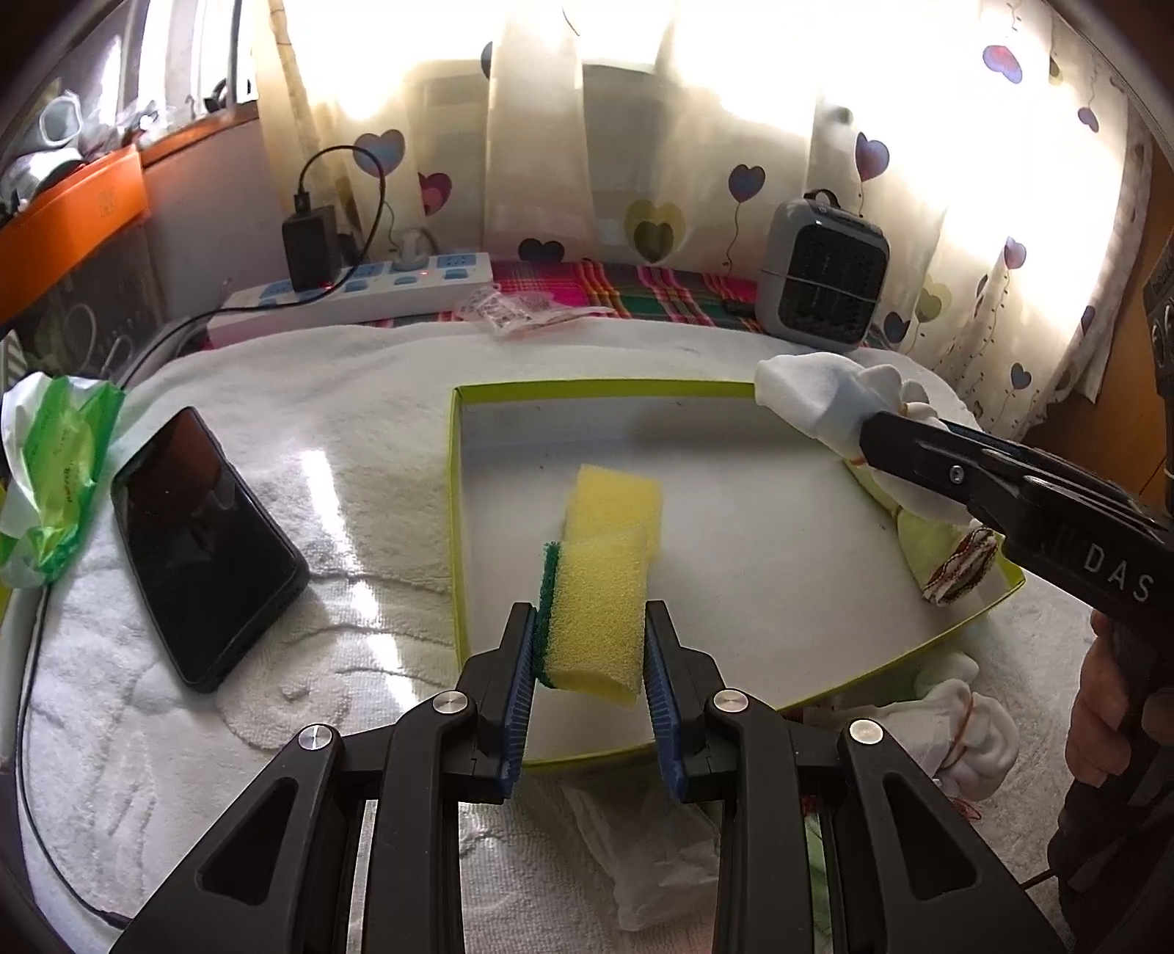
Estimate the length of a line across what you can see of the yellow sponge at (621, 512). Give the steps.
True size: about 3.2 cm
Opposite edges: (569, 501), (661, 521)
Apparent size = sqrt((661 - 569)^2 + (521 - 501)^2) = 94 px
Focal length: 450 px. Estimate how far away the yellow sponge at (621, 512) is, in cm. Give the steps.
Depth = focal length * true size / apparent size = 450 * 3.2 / 94 = 15.3 cm
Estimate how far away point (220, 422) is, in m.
0.20
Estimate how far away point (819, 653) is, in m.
0.16
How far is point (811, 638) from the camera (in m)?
0.16
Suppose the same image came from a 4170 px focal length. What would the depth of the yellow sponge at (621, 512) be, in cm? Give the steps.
Depth = focal length * true size / apparent size = 4170 * 3.2 / 94 = 142.0 cm
